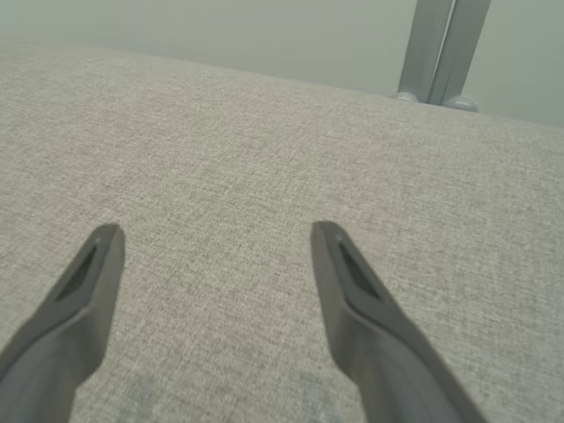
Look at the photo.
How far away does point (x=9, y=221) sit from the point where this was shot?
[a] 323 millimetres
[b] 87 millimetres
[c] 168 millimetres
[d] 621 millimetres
[c] 168 millimetres

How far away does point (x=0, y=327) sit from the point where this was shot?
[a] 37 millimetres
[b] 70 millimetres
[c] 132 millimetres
[c] 132 millimetres

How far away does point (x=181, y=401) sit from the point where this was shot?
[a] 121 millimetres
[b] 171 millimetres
[a] 121 millimetres

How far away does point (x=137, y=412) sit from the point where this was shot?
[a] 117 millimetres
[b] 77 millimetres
[a] 117 millimetres

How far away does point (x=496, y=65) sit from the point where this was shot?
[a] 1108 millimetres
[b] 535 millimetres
[b] 535 millimetres

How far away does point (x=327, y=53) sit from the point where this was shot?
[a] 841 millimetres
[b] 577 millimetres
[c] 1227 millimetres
[b] 577 millimetres

